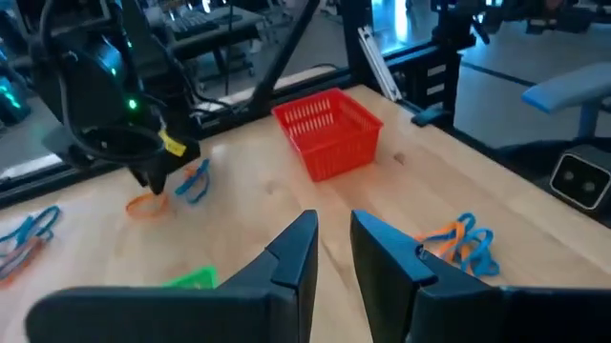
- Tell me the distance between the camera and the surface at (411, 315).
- 6.2 cm or so.
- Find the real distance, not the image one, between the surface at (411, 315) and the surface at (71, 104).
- Somewhere around 30.8 cm.
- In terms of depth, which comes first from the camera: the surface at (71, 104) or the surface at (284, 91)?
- That would be the surface at (71, 104).
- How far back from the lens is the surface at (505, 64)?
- Estimated at 235.7 cm.
